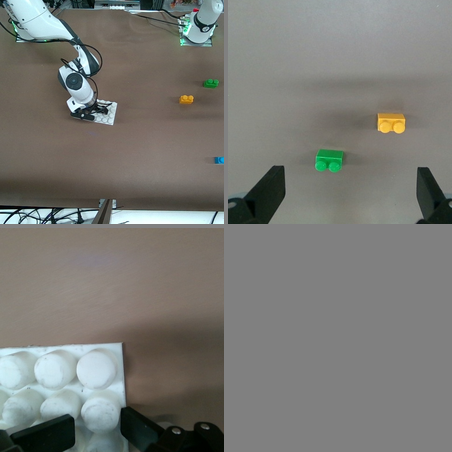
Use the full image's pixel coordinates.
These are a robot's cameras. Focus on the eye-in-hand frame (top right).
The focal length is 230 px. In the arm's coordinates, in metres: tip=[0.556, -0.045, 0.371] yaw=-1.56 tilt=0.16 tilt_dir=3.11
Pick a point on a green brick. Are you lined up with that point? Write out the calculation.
Green brick: pixel (330, 160)
Spot straight below the gripper: (362, 73)
Error right in the picture ≈ -0.081 m
Error up in the picture ≈ -0.203 m
Picture right, in the arm's axes = (cos(yaw), sin(yaw)) = (cos(-1.56), sin(-1.56)) = (0.011, -1.000)
Picture up, in the arm's axes = (-sin(yaw), cos(yaw)) = (1.000, 0.011)
Move = error right × picture right + error up × picture up = -0.081 × (0.011, -1.000) + (-0.203) × (1.000, 0.011) = (-0.204, 0.079) m
Goal = tip + move = (0.556, -0.045) + (-0.204, 0.079) = (0.352, 0.034) m
Length of the move = √((-0.204)² + 0.079²) = 0.219 m
Lined up (within 0.02 m)? 0.219 ≥ 0.02, so no
